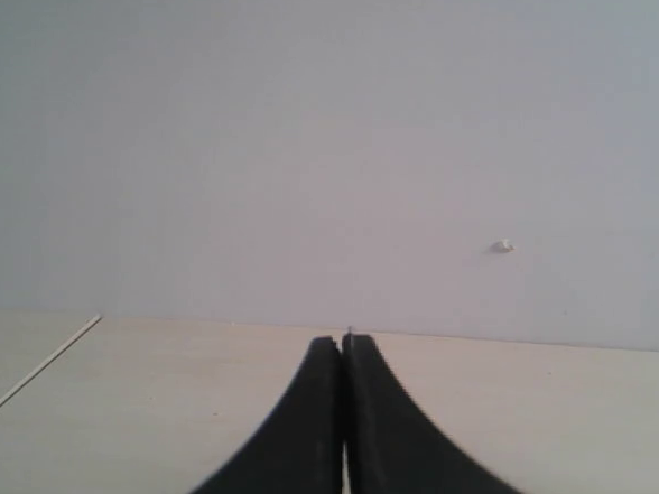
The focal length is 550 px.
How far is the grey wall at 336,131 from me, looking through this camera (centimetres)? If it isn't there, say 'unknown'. 63.2 cm from the camera.
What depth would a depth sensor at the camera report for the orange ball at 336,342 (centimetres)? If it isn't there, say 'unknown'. unknown
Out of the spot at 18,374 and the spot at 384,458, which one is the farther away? The spot at 18,374 is further.
